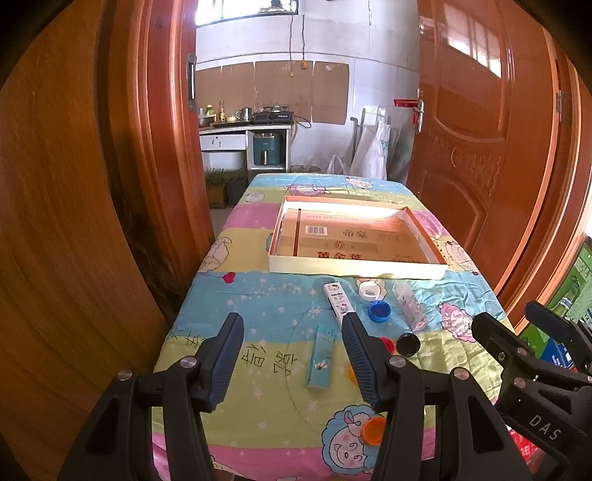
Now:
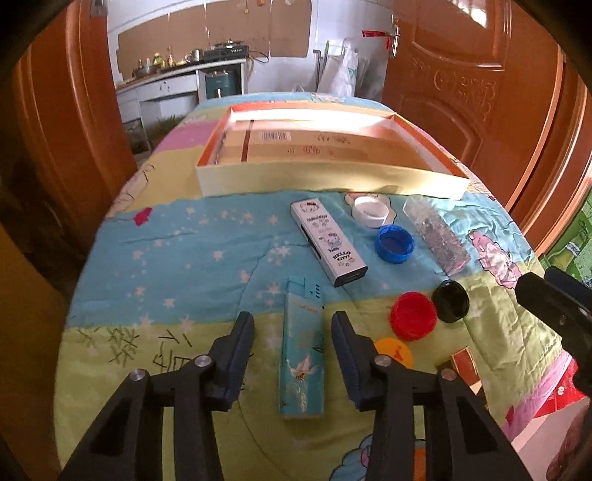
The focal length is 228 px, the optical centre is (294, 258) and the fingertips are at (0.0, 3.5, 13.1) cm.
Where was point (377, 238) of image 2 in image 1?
[369, 307]
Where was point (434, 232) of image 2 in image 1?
[406, 305]
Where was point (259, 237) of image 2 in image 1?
[304, 302]
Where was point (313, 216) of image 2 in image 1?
[335, 293]
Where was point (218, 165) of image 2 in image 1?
[281, 255]
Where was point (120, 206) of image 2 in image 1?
[209, 266]
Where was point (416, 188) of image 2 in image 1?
[405, 274]
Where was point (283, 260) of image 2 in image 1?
[316, 316]
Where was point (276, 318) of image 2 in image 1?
[310, 344]
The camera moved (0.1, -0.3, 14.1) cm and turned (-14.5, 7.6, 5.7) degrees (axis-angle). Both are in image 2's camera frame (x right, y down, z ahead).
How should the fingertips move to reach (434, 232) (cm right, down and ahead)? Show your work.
Match in image 1: (406, 305)
Lens distortion: large, but it has little effect on this depth
With the camera's turn undone = (406, 305) rotated by (14.5, -7.6, -5.7) degrees = (370, 237)
Parallax in x = 370 - 434 = -64 px
Pixels from centre = 370 - 294 = 76 px
Depth = (focal length * move right - pixels from centre * move ahead) / parallax = (228 * 0.1 - 76 * 14.1) / (-64) = (22.8 - 1071.6) / (-64) = -1048.8 / (-64) = 16.4 cm
Right of the camera ~ 11.8 cm
Down from the camera ~ -2.2 cm
From the fingertips = (right, down, depth) - fingertips = (11.8, -2.2, 16.4) - (0.0, 3.5, 13.1) = (11.8, -5.7, 3.3) cm
Would closing now pinch that exact spot? no
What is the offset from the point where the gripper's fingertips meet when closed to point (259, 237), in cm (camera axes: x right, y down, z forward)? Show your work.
Match in image 1: (304, 302)
Lens distortion: too large to triangulate
Depth ~ 16.8 cm
Right of the camera = (x - centre x) * depth / focal length = (259 - 294) * 16.8 / 228 = -2.6 cm
Down from the camera = (y - centre y) * depth / focal length = (237 - 258) * 16.8 / 228 = -1.5 cm
From the fingertips = (right, down, depth) - fingertips = (-2.6, -1.5, 16.8) - (0.0, 3.5, 13.1) = (-2.6, -5.0, 3.7) cm
Would closing now pinch that exact spot? no
